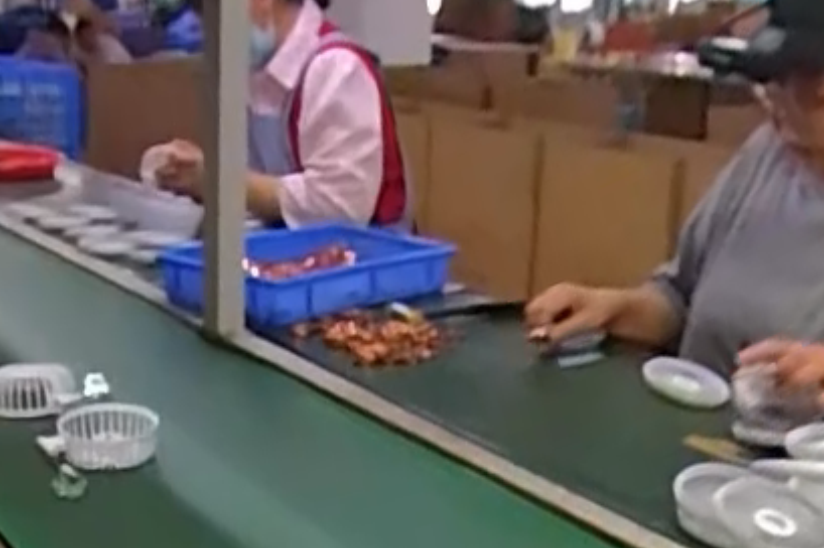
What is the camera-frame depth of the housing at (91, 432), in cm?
103.7
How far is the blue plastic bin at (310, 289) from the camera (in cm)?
156.4
